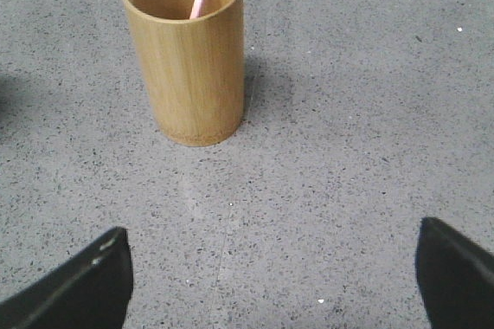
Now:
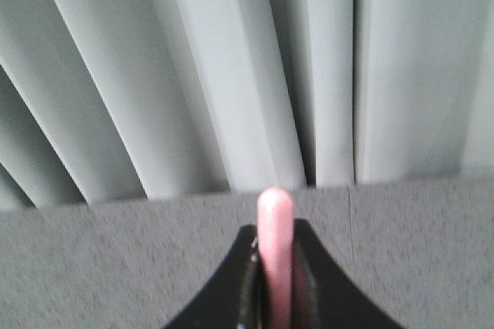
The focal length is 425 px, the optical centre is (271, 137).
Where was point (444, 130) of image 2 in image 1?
out of view
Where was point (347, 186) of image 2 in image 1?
out of view
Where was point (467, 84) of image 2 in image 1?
out of view
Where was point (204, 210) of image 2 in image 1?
out of view
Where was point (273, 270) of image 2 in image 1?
moved
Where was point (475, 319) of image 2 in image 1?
[343, 10]
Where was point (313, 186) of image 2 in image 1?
out of view
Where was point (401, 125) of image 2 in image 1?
out of view
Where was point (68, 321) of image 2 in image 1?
out of view
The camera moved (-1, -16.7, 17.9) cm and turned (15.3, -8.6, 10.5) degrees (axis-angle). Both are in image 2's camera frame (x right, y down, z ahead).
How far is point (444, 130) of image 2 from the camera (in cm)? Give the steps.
In image 1: out of view, so can't triangulate
Depth ≈ 43.5 cm
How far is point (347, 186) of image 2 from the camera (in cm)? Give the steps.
In image 1: out of view, so can't triangulate
Depth ≈ 44.7 cm
